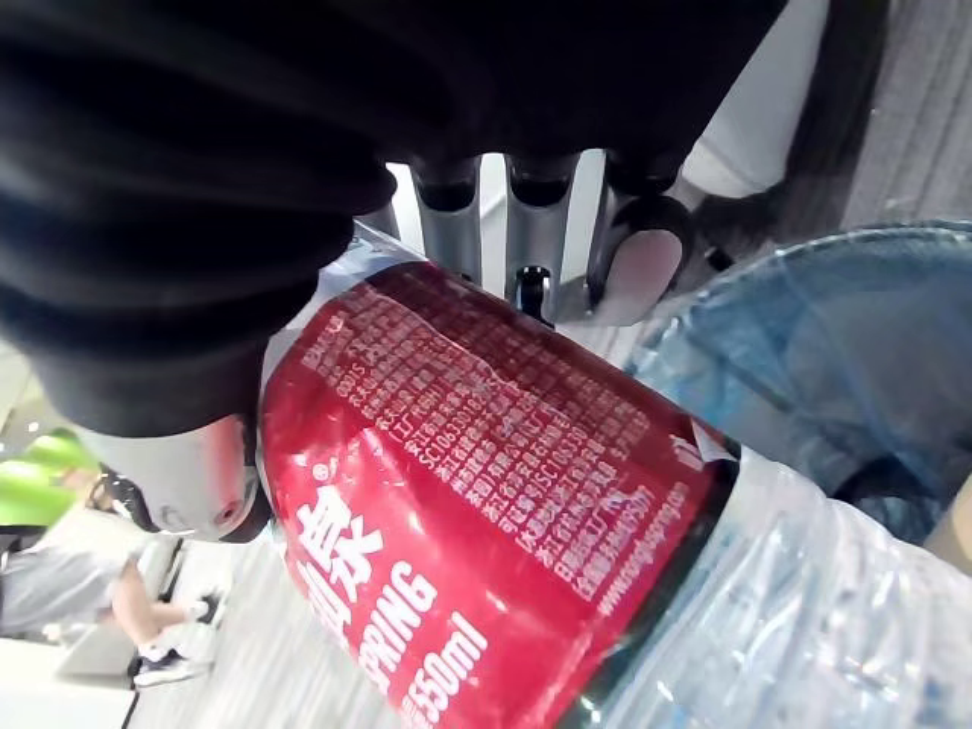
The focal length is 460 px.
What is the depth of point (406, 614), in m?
0.07
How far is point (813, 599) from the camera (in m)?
0.07
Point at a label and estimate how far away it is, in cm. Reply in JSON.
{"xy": [501, 486], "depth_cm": 6.9}
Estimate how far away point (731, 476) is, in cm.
7.1
